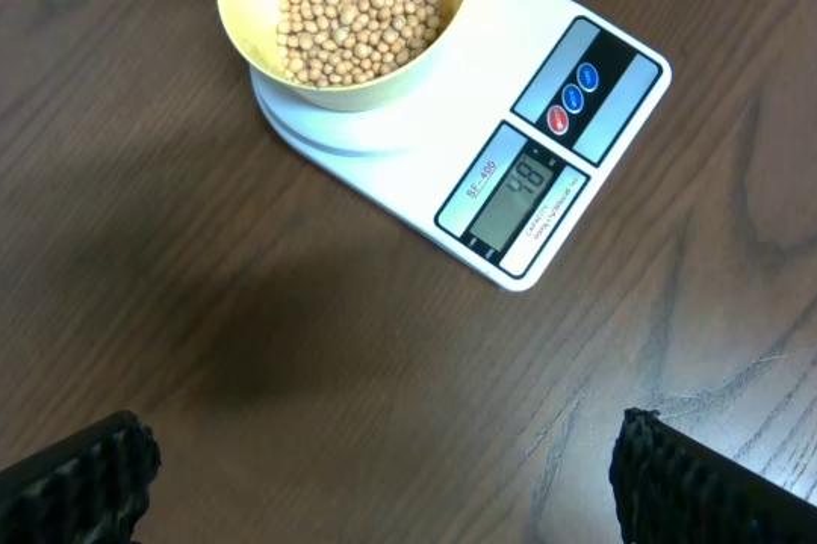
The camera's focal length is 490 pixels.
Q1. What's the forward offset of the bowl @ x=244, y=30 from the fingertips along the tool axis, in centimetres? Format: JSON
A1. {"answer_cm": 18.7}

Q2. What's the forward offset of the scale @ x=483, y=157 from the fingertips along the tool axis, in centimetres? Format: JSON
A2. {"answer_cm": 18.8}

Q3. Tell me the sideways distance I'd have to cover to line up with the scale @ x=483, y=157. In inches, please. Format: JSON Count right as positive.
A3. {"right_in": 2.0}

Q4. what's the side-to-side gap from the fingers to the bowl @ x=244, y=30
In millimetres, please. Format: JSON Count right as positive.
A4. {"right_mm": -68}

